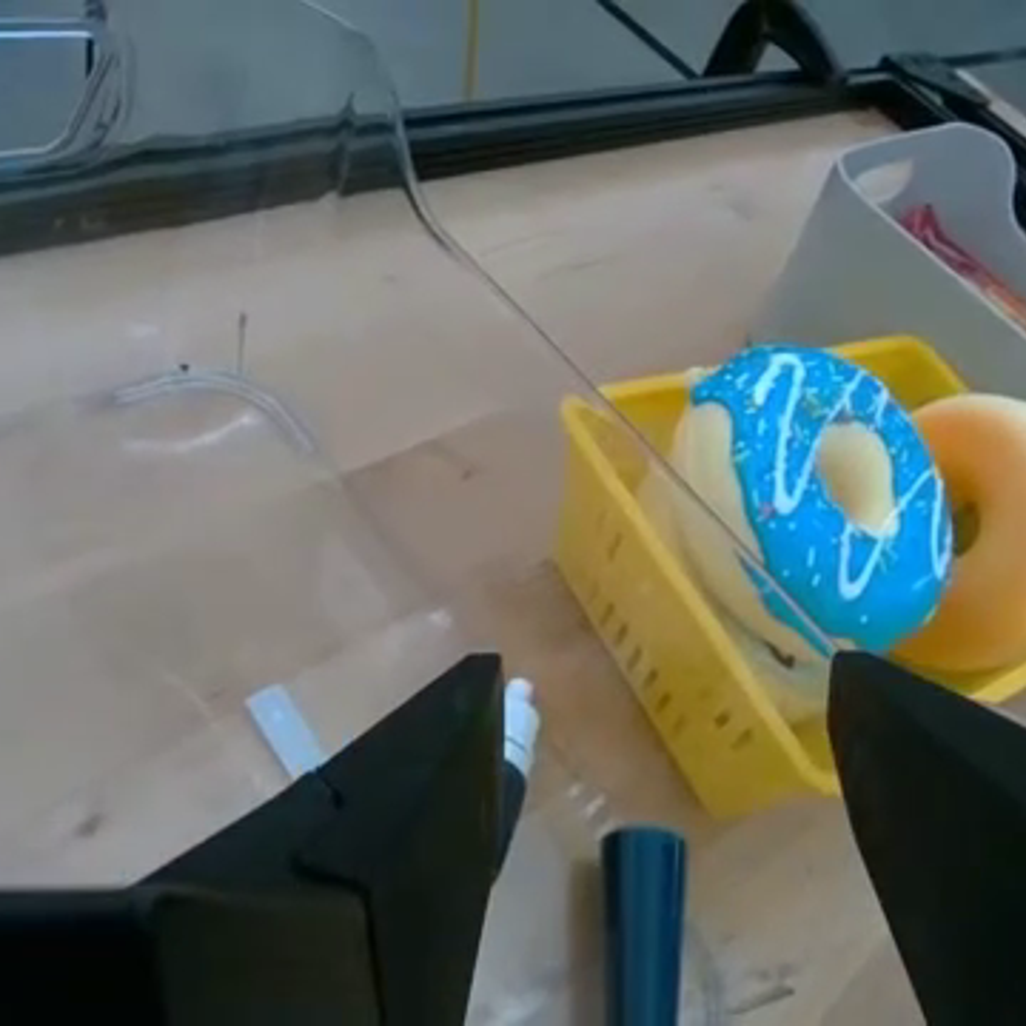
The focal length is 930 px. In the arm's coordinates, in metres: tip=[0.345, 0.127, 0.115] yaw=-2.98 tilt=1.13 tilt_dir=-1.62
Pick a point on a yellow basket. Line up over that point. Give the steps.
Yellow basket: at (750, 756)
Spot straight below the gripper: (403, 973)
Error right in the picture: about 0.060 m
Error up in the picture: about 0.039 m
Picture right, in the arm's axes = (cos(yaw), sin(yaw)) = (cos(-2.98), sin(-2.98)) = (-0.987, -0.161)
Picture up, in the arm's axes = (-sin(yaw), cos(yaw)) = (0.161, -0.987)
Move = error right * picture right + error up * picture up = 0.060 * (-0.987, -0.161) + 0.039 * (0.161, -0.987) = (-0.053, -0.048) m
New position = tip + move = (0.345, 0.127) + (-0.053, -0.048) = (0.292, 0.079) m
Length of the move = sqrt((-0.053)^2 + (-0.048)^2) = 0.072 m
Already lined up (within 0.02 m)? 0.072 >= 0.02, so no
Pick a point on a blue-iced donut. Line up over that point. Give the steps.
Blue-iced donut: at (802, 457)
Spot straight below the gripper: (403, 973)
Error right in the picture: about 0.062 m
Error up in the picture: about 0.098 m
Picture right, in the arm's axes = (cos(yaw), sin(yaw)) = (cos(-2.98), sin(-2.98)) = (-0.987, -0.161)
Picture up, in the arm's axes = (-sin(yaw), cos(yaw)) = (0.161, -0.987)
Move = error right * picture right + error up * picture up = 0.062 * (-0.987, -0.161) + 0.098 * (0.161, -0.987) = (-0.045, -0.107) m
New position = tip + move = (0.345, 0.127) + (-0.045, -0.107) = (0.300, 0.020) m
Length of the move = sqrt((-0.045)^2 + (-0.107)^2) = 0.116 m
Already lined up (within 0.02 m)? 0.116 >= 0.02, so no
